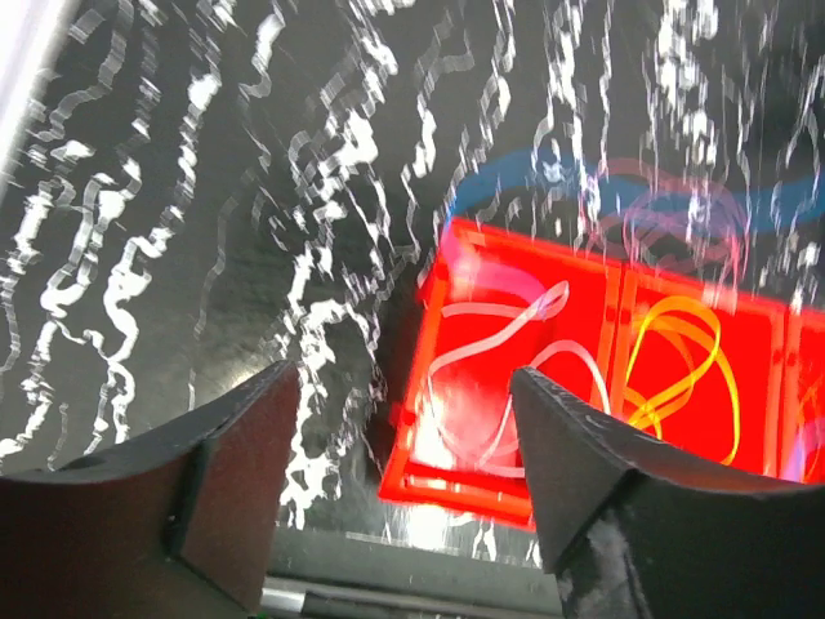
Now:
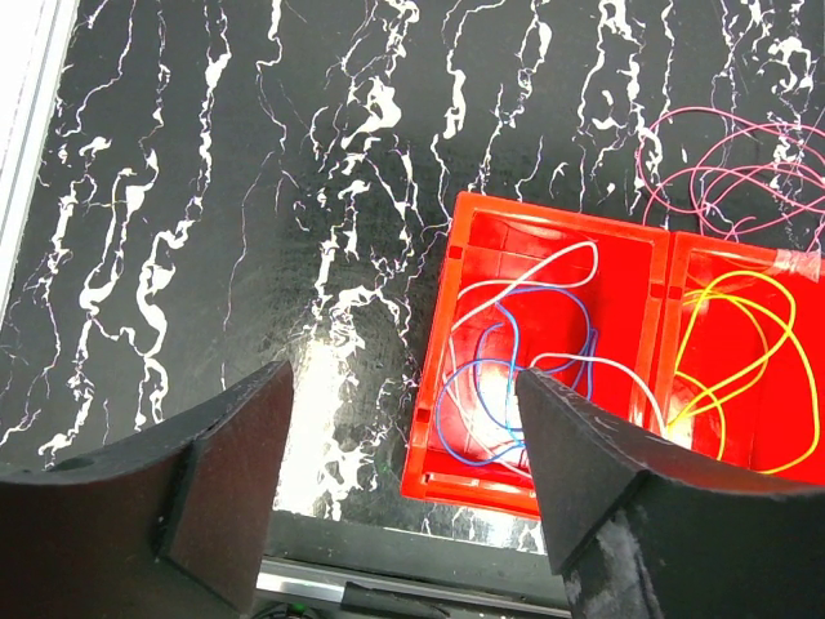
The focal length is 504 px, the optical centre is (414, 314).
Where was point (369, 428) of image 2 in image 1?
[335, 438]
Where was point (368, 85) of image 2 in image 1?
[344, 116]
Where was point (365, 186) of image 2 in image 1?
[339, 207]
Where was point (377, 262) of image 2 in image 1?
[348, 279]
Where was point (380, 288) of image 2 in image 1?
[352, 305]
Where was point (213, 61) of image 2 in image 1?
[196, 79]
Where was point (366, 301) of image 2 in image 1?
[338, 318]
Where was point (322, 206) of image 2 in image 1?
[297, 223]
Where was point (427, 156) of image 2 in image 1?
[398, 186]
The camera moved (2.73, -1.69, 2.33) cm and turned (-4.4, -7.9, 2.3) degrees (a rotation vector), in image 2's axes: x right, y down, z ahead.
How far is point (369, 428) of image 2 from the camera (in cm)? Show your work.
Same point in image 1: (335, 438)
Lens distortion: small
Without the rotation = (335, 438) rotated by (4.4, 7.9, -2.3) degrees = (410, 398)
Disparity in x = 410 - 369 = 41 px
Pixels from centre = 410 - 414 = -4 px
Depth = (focal length * move right - pixels from centre * move ahead) / disparity = (504 * 2.73 - (-4) * 2.33) / 41 = (1375.92 - (-9.32)) / 41 = 1385.24 / 41 = 33.8 cm
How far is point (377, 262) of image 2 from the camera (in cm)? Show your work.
Same point in image 1: (348, 279)
Lens distortion: small
Without the rotation = (348, 279) rotated by (4.4, 7.9, -2.3) degrees = (416, 242)
Disparity in x = 416 - 377 = 39 px
Pixels from centre = 416 - 414 = 2 px
Depth = (focal length * move right - pixels from centre * move ahead) / disparity = (504 * 2.73 - 2 * 2.33) / 39 = (1375.92 - 4.66) / 39 = 1371.26 / 39 = 35.2 cm
